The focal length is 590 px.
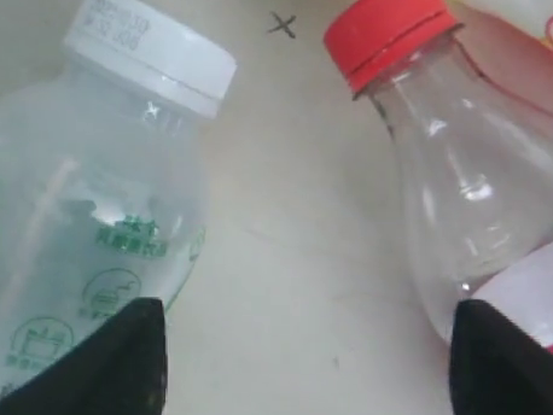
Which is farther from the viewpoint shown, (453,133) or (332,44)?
(453,133)

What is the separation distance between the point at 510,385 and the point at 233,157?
114 mm

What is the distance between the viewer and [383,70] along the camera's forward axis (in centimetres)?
13.7

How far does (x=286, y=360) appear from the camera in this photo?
189 millimetres

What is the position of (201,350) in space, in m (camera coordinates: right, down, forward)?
(-0.024, 0.045, 0.192)

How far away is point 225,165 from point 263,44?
4.0 cm

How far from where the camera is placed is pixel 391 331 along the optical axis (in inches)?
7.29

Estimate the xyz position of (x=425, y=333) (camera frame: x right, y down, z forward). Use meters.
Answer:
(0.046, 0.039, 0.184)

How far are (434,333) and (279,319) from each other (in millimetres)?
48

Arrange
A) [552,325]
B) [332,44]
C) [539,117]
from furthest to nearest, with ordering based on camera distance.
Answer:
1. [539,117]
2. [332,44]
3. [552,325]

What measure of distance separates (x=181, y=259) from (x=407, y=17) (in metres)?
0.078

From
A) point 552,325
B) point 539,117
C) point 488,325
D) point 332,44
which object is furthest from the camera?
point 539,117

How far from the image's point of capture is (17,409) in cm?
8.0

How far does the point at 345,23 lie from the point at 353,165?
54mm

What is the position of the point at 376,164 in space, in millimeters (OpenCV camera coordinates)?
(31, -13, 181)

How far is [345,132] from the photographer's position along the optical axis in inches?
7.13

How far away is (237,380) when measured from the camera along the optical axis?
0.629 feet

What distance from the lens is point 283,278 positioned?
187mm

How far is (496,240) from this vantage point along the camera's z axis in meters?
0.176

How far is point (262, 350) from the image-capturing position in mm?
190

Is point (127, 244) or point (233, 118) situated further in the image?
point (233, 118)

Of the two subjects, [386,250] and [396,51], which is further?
[386,250]

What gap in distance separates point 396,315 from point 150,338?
0.096 meters
